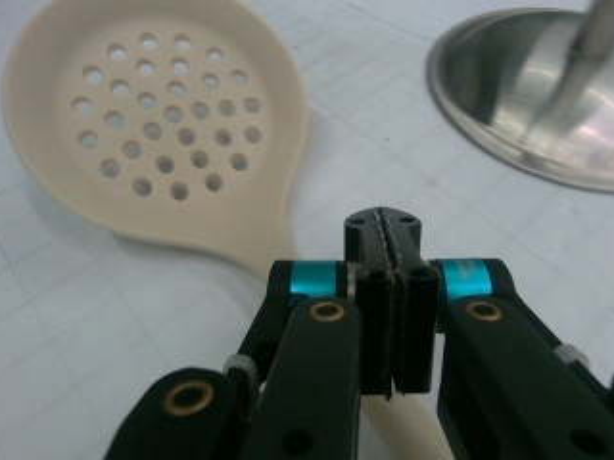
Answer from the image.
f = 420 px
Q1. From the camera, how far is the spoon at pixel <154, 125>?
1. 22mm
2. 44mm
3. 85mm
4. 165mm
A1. 4. 165mm

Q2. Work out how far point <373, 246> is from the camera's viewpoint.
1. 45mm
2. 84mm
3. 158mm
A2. 2. 84mm

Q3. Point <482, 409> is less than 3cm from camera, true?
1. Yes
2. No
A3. 2. No

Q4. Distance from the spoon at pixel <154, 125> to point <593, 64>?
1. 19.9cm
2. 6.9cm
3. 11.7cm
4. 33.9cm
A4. 1. 19.9cm

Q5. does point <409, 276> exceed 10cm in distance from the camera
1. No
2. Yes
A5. 1. No

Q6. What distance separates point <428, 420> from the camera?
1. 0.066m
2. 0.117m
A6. 2. 0.117m

